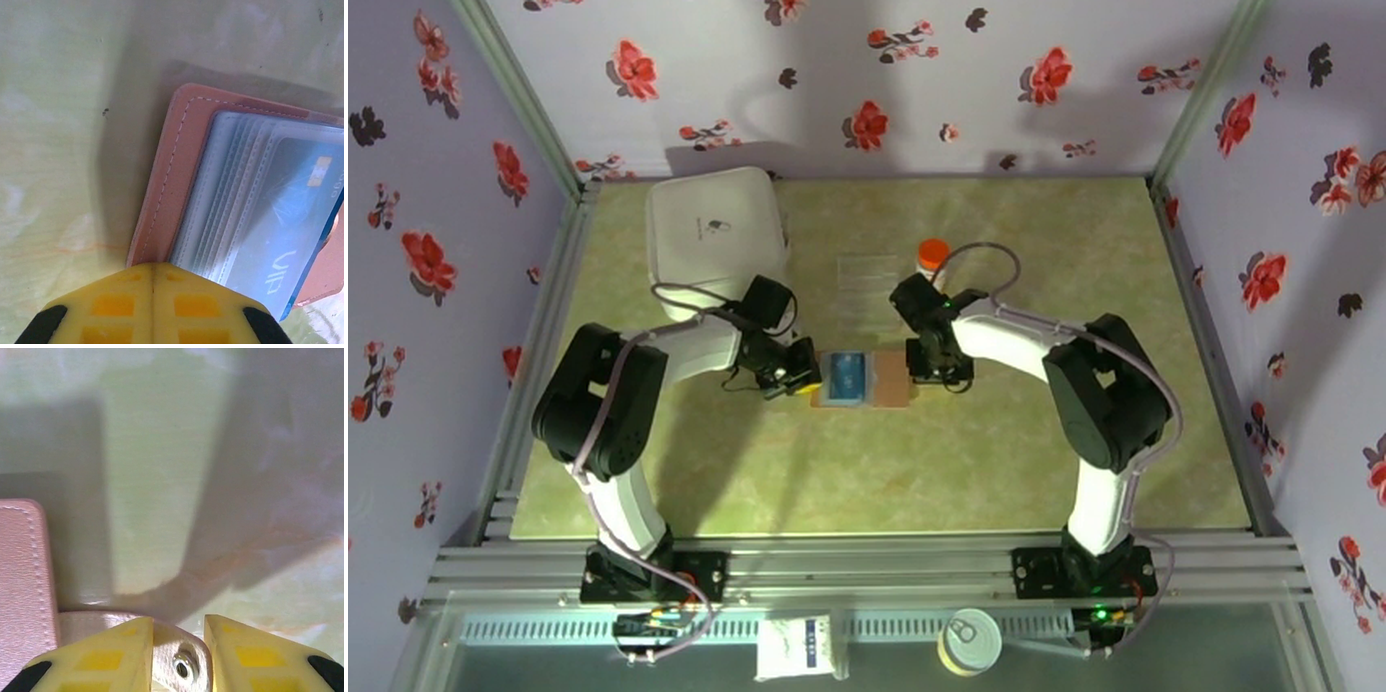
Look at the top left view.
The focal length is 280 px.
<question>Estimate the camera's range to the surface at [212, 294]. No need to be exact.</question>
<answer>That's 3 inches.</answer>
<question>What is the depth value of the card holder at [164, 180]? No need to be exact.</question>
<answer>Roughly 3 inches from the viewpoint.</answer>
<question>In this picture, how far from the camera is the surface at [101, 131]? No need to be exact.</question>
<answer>I'd estimate 3 inches.</answer>
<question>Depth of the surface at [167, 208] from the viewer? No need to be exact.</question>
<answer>Roughly 3 inches.</answer>
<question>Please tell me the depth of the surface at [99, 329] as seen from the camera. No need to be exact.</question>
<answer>The camera is 2 inches from the surface at [99, 329].</answer>
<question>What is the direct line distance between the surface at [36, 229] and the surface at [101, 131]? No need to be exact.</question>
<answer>Looks like 1 inch.</answer>
